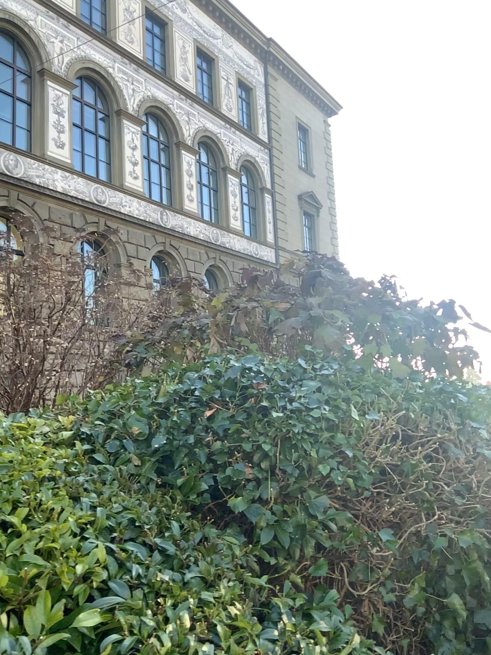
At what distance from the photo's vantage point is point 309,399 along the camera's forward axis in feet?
6.55

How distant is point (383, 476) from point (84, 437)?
113 cm

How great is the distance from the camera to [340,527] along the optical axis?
182 cm

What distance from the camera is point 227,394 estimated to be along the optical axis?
2.01m

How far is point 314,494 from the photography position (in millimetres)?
1821

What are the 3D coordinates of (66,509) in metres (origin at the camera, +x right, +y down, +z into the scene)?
(-0.46, 0.49, 1.41)

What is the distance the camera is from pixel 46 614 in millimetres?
1092

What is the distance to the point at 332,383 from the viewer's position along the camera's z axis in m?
2.23

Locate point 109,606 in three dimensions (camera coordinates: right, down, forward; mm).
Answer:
(-293, 622, 1180)

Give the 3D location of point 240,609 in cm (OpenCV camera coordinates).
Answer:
(-1, 71, 134)

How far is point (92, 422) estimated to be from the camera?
6.41 feet

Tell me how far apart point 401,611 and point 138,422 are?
113cm

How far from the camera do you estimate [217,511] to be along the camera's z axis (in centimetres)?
177

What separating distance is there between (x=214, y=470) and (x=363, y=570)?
0.63 metres

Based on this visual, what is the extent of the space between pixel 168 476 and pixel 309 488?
48 cm

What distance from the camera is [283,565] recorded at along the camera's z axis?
5.42ft

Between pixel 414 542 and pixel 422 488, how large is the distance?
0.21 m
